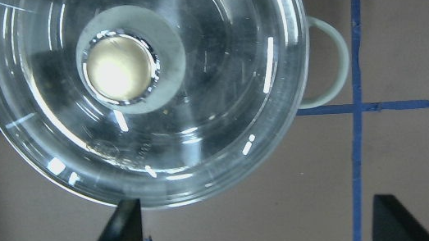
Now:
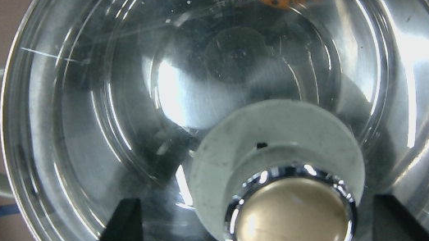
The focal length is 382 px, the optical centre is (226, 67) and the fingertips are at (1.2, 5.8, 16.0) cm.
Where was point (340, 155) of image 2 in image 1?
[169, 45]
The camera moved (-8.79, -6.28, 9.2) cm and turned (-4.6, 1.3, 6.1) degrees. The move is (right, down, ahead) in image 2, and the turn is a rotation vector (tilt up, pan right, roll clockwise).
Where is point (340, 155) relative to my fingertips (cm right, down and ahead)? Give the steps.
Match in image 1: (169, 45)
Lens distortion: small
Without the rotation = (169, 45) rotated by (4.6, -1.3, -6.1) degrees = (156, 21)
Disparity in x = 156 − 340 = -184 px
Pixels from centre = 156 − 226 = -70 px
Depth = (focal length × move right − pixels from centre × move ahead) ÷ disparity = (382 × (-8.79) − (-70) × 9.2) ÷ (-184) = (-3357.78 − (-644)) ÷ (-184) = -2713.78 ÷ (-184) = 14.7 cm
Right of the camera = (x − centre x) × depth ÷ focal length = (340 − 226) × 14.7 ÷ 382 = 4.4 cm
Down from the camera = (y − centre y) × depth ÷ focal length = (155 − 67) × 14.7 ÷ 382 = 3.4 cm
From the fingertips = (right, down, depth) − fingertips = (4.4, 3.4, 14.7) − (1.2, 5.8, 16.0) = (3.2, -2.4, -1.3) cm
Between the fingers? no
